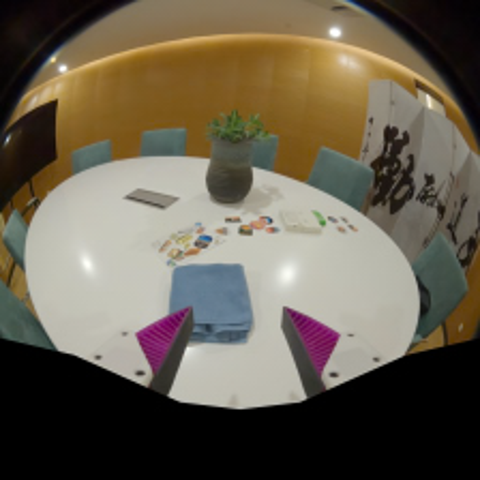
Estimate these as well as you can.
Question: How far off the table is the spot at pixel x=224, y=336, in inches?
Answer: 0.6 in.

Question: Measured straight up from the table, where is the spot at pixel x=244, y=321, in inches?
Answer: 1.1 in.

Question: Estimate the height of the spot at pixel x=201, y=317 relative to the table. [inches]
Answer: 1.3 in.

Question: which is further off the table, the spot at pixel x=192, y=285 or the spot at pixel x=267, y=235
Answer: The spot at pixel x=192, y=285.

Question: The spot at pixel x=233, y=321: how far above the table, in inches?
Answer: 1.2 in.

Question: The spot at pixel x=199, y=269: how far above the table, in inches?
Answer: 1.8 in.

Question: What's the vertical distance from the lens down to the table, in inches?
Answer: 15.4 in.

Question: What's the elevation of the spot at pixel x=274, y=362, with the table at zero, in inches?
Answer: 0.0 in.

